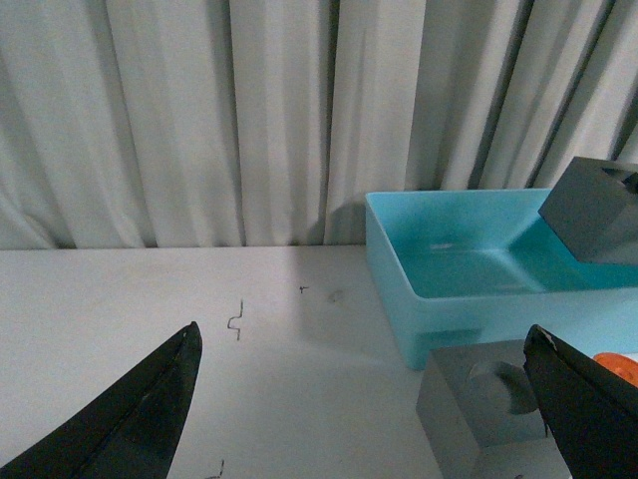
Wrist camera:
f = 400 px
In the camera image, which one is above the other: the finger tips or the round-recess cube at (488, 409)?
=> the finger tips
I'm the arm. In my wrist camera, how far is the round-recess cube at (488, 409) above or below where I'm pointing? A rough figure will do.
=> 17 centimeters down
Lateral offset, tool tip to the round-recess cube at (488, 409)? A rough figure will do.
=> 11 centimeters to the right
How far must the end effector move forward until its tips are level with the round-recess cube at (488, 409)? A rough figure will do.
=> around 11 centimeters
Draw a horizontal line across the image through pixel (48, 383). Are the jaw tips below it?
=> no
